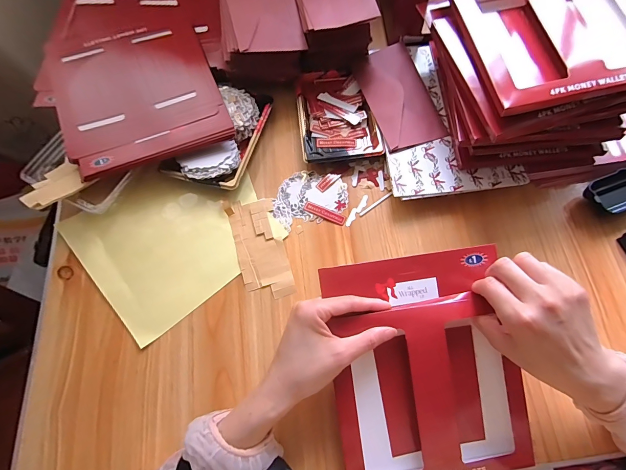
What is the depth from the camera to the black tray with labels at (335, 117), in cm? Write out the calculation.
Edges: (334, 70), (334, 162)
Actual size across the line of sight ≈ 13.6 cm
Size in the image = 162 - 70 = 92 px
Focal length ≈ 320 px
Depth = focal length × actual size / size in the image = 320 × 13.6 / 92 = 47.3 cm
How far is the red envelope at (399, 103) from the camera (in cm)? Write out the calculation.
Edges: (378, 50), (421, 144)
Actual size across the line of sight ≈ 15.0 cm
Size in the image = √((421 - 378)² + (144 - 50)²) = 103 px
Depth = focal length × actual size / size in the image = 320 × 15.0 / 103 = 46.6 cm
